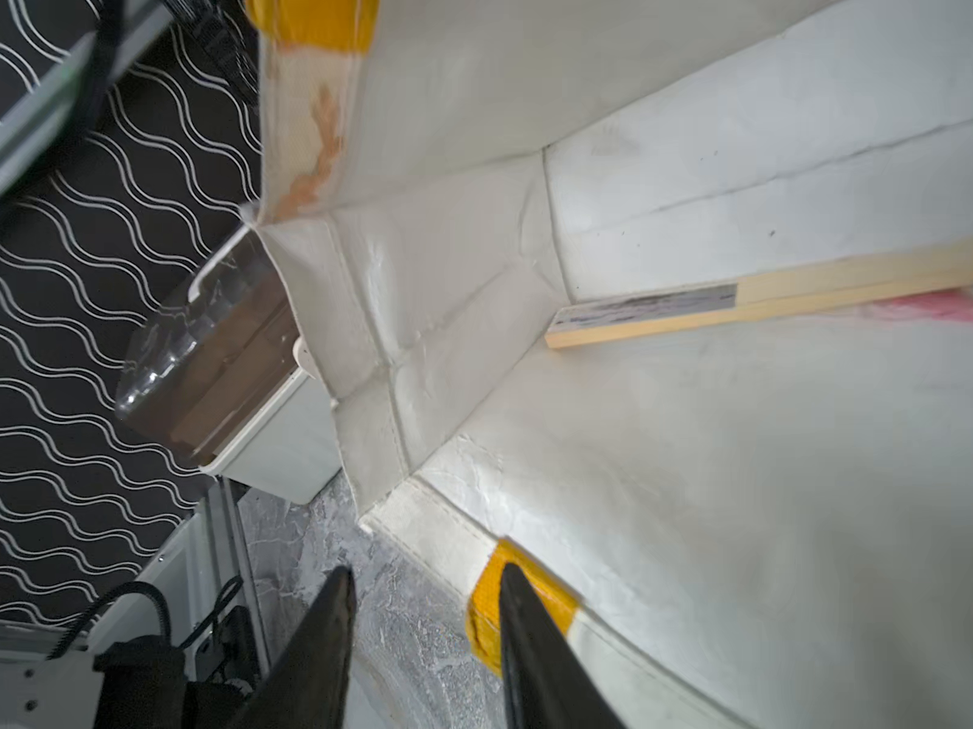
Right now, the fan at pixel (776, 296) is 224 mm from the gripper tips.
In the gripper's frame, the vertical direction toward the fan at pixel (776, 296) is up.
